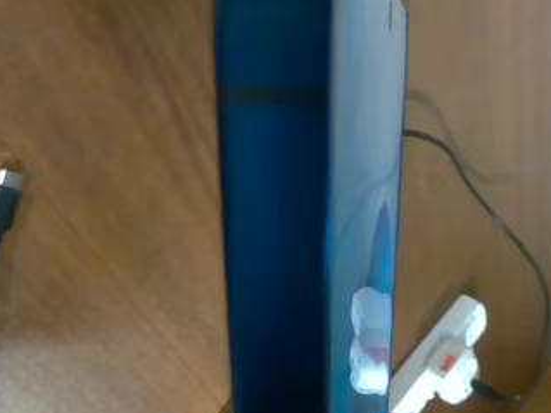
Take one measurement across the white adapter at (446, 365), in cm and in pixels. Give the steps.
Real size ≈ 6.5 cm
Edges: (421, 344), (471, 386)
Size in the image = √((471 - 421)² + (386 - 344)²) = 65 px
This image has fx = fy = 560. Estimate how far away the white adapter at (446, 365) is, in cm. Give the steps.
Depth = focal length · real size / size in the image = 560 · 6.5 / 65 = 56.0 cm
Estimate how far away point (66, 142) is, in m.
0.245
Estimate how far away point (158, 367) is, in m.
0.339
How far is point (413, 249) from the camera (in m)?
0.495
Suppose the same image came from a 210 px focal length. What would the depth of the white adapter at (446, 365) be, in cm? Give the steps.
Depth = focal length · real size / size in the image = 210 · 6.5 / 65 = 21.0 cm
